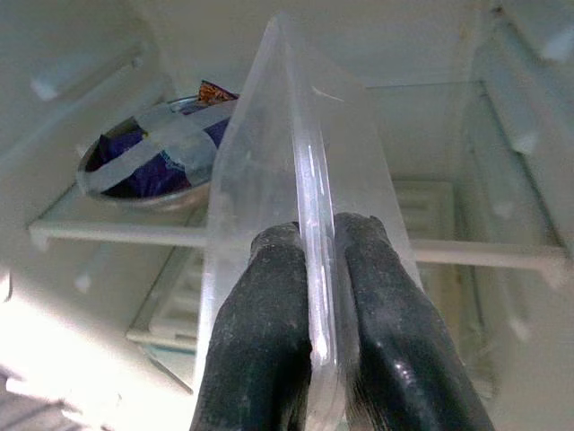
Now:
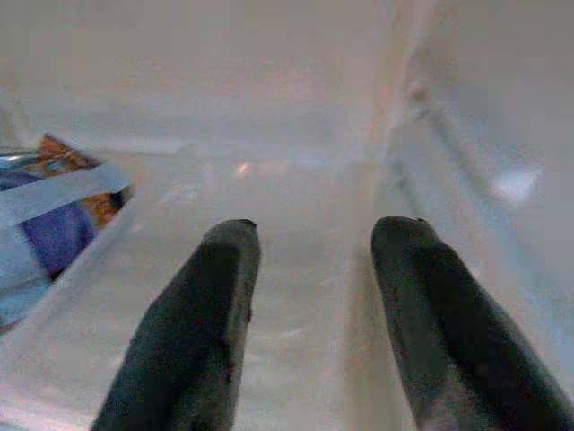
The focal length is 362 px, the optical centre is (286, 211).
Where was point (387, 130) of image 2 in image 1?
[469, 49]
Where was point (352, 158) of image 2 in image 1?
[437, 81]
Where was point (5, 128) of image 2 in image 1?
[170, 93]
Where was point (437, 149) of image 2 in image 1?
[511, 51]
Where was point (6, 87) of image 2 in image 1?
[172, 61]
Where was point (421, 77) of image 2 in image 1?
out of view
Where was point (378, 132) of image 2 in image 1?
[460, 52]
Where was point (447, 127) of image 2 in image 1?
[518, 28]
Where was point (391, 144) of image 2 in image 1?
[473, 61]
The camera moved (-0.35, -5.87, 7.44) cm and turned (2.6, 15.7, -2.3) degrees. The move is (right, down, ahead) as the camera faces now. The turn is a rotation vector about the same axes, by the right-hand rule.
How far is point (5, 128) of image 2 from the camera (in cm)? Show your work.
Match in image 1: (170, 93)
Lens distortion: small
Corrected for the turn = (170, 93) rotated by (-2.6, -15.7, 2.3) degrees = (55, 89)
Parallax in x = 55 - 5 = 50 px
Pixels from centre = 55 - 286 = -231 px
Depth = (focal length · move right - pixels from centre · move ahead) / parallax = (362 · (-0.35) - (-231) · 7.44) / 50 = (-126.7 - (-1718.64)) / 50 = 1591.94 / 50 = 31.8 cm
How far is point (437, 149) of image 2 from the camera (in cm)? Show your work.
Match in image 1: (511, 51)
Lens distortion: small
Corrected for the turn = (511, 51) rotated by (-2.6, -15.7, 2.3) degrees = (393, 94)
Parallax in y = 94 - 149 = -55 px
Pixels from centre = 94 - 211 = -117 px
Depth = (focal length · move down - pixels from centre · move ahead) / parallax = (362 · (-5.87) - (-117) · 7.44) / (-55) = (-2124.94 - (-870.48)) / (-55) = -1254.46 / (-55) = 22.8 cm
